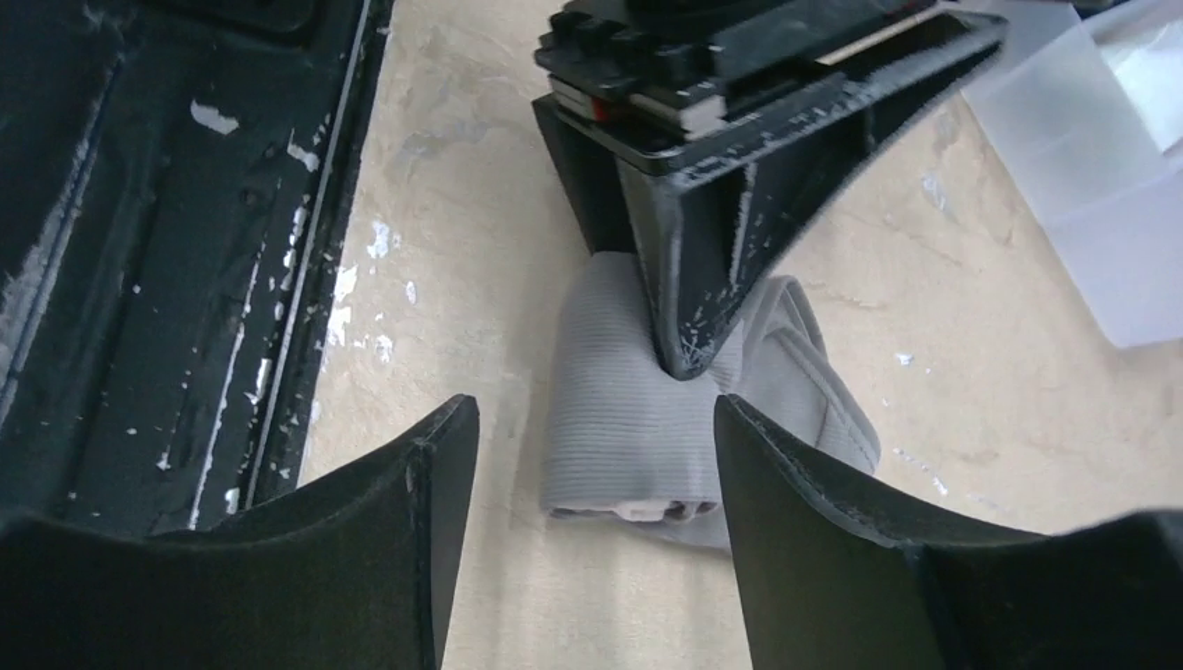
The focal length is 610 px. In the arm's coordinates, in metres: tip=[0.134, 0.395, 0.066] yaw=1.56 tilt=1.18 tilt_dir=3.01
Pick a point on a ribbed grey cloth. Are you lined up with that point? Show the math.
Ribbed grey cloth: at (629, 422)
Going straight down, the gripper lands at: (567, 423)
Gap right in the picture: about 0.017 m
Gap up in the picture: about 0.000 m
Picture right, in the arm's axes = (cos(yaw), sin(yaw)) = (cos(1.56), sin(1.56)) = (0.011, 1.000)
Picture up, in the arm's axes = (-sin(yaw), cos(yaw)) = (-1.000, 0.011)
Move = gap right * picture right + gap up * picture up = 0.017 * (0.011, 1.000) + 0.000 * (-1.000, 0.011) = (0.000, 0.017) m
Goal = tip + move = (0.134, 0.395) + (0.000, 0.017) = (0.134, 0.412) m
Length of the move = sqrt(0.000^2 + 0.017^2) = 0.017 m
Lined up (within 0.02 m)? 0.017 < 0.02, so yes
